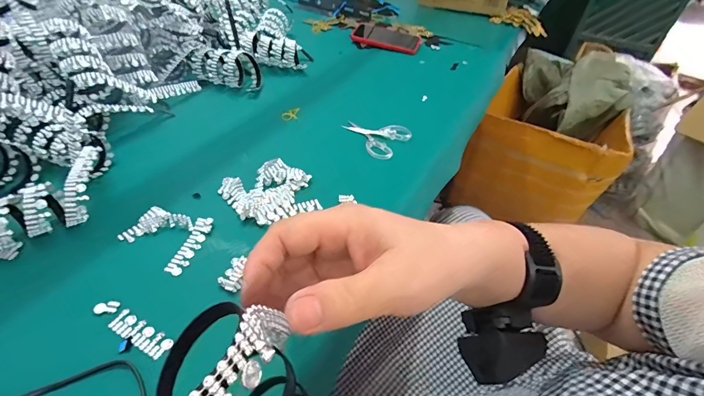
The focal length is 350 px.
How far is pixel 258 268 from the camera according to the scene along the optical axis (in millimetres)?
171

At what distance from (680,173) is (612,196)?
1.225ft

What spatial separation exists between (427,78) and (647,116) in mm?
1158

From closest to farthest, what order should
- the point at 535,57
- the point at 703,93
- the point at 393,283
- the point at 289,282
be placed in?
the point at 393,283
the point at 289,282
the point at 703,93
the point at 535,57

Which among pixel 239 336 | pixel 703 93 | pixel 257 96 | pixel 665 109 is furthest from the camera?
pixel 665 109

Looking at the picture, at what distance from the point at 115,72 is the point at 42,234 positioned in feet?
0.979

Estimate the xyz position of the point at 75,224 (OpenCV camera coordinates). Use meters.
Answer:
(-0.313, 0.030, 0.398)

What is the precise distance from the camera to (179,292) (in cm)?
36.1

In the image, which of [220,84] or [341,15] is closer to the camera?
[220,84]

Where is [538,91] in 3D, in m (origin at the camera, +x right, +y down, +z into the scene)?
(0.766, -0.439, 1.445)

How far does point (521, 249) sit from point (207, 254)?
1.063 ft

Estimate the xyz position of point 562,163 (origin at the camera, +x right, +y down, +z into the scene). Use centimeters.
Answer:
(70.9, -11.5, 118.0)

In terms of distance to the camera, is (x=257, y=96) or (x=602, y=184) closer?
(x=257, y=96)

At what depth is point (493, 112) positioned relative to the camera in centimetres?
159.8

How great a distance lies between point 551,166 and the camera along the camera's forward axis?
3.920ft

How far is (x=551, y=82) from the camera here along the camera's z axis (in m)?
1.448

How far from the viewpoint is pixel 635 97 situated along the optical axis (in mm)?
1315

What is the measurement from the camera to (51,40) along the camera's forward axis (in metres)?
0.498

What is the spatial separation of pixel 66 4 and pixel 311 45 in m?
0.468

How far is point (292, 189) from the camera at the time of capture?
479mm

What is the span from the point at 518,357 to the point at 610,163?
1.219 metres

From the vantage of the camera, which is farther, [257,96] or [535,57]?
[535,57]

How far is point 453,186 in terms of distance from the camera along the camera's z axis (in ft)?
4.708
